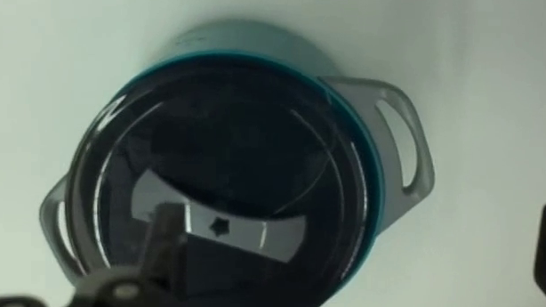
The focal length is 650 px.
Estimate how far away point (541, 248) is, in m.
0.158
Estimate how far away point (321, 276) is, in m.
0.247
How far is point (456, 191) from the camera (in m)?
0.323
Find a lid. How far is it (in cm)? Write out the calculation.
Location: (224, 136)
Edge pixels: (87, 134), (366, 231)
Span in pixels = √((366 - 87)² + (231 - 134)²) = 295 px
True span ≈ 10.8 cm
Depth = focal length · true span / span in pixels = 650 · 10.8 / 295 = 23.8 cm
